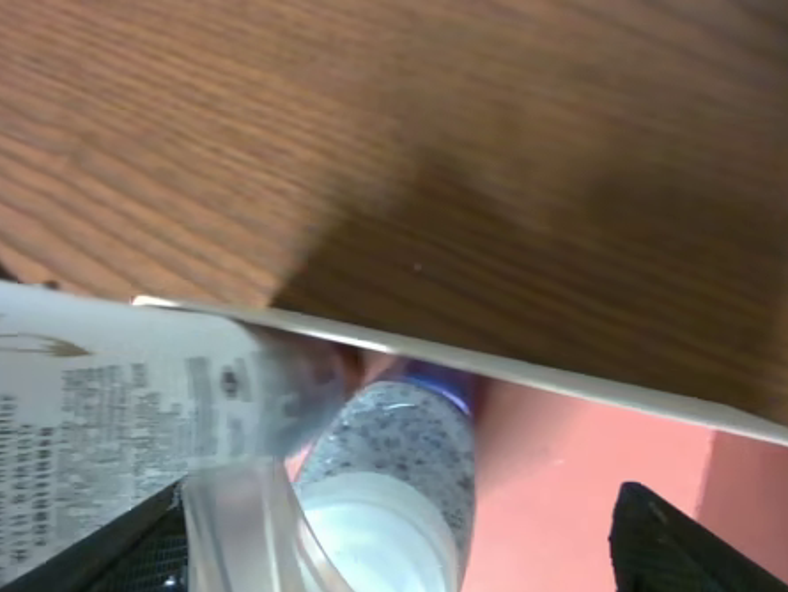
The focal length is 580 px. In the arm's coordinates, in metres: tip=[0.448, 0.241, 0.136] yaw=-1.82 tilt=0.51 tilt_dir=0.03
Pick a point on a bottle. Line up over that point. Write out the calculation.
Bottle: at (392, 451)
Spot straight below the gripper: (436, 473)
Gap right in the picture: about -0.012 m
Gap up in the picture: about 0.004 m
Picture right, in the arm's axes = (cos(yaw), sin(yaw)) = (cos(-1.82), sin(-1.82)) = (-0.247, -0.969)
Picture up, in the arm's axes = (-sin(yaw), cos(yaw)) = (0.969, -0.247)
Move = gap right * picture right + gap up * picture up = -0.012 * (-0.247, -0.969) + 0.004 * (0.969, -0.247) = (0.007, 0.011) m
Target = tip + move = (0.448, 0.241) + (0.007, 0.011) = (0.455, 0.252) m
Distance to move = sqrt(0.007^2 + 0.011^2) = 0.013 m
Lined up already (within 0.02 m)? 0.013 < 0.02, so yes
